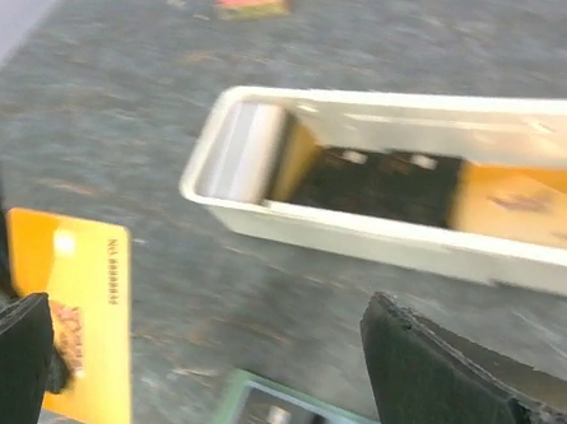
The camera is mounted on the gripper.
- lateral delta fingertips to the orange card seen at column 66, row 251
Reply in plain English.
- Should be 51 mm to the left.
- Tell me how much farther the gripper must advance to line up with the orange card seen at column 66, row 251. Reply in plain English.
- The orange card seen at column 66, row 251: 42 mm.
